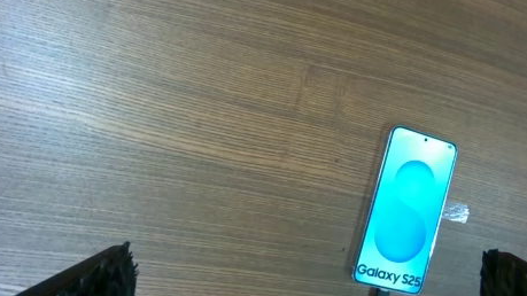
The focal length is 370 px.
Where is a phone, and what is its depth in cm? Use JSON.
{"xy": [418, 165], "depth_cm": 34.5}
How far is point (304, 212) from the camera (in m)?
0.33
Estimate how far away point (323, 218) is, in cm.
33.0
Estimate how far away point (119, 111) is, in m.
0.29
